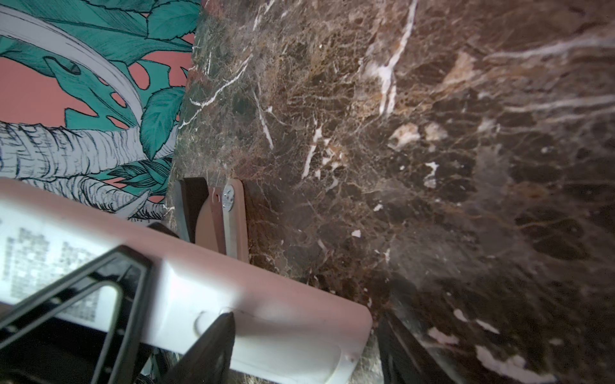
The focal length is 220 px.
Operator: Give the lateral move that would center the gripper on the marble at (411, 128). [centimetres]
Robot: right by 6.0
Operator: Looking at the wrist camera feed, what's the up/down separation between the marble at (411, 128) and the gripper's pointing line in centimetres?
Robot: up by 6.7
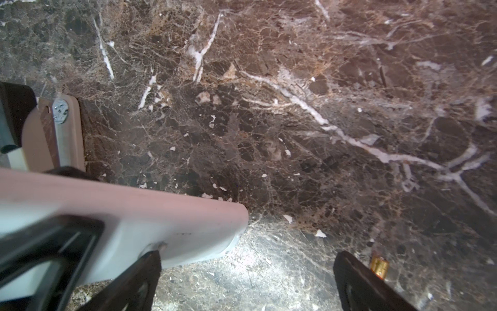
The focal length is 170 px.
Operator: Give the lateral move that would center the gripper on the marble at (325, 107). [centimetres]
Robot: right by 7.1
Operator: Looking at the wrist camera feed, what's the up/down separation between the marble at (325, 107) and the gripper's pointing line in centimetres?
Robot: up by 5.8
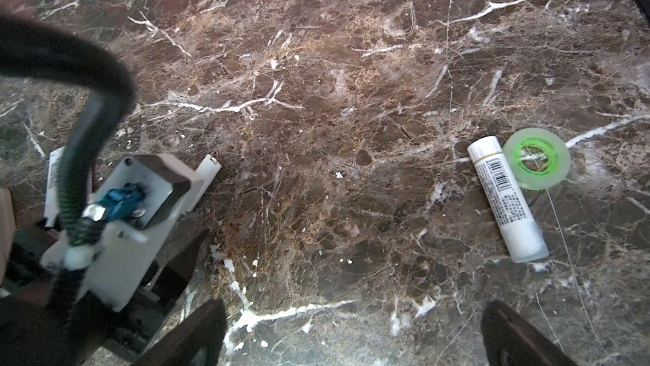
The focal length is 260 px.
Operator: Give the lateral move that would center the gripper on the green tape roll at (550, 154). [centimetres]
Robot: right by 17.1
